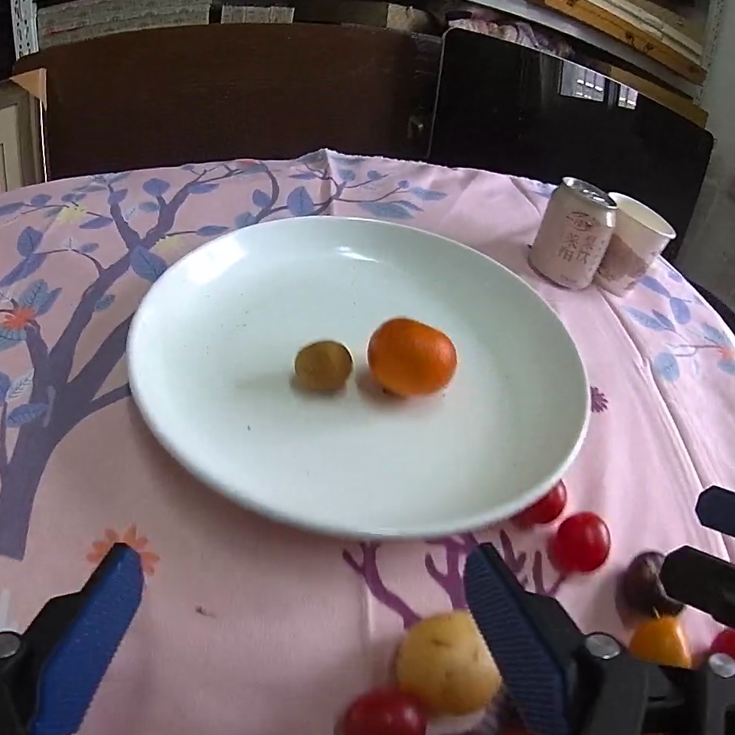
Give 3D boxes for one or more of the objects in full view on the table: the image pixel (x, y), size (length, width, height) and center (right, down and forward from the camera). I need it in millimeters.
1. red cherry tomato: [582, 543]; [27, 26, 23]; [106, 84, 203] mm

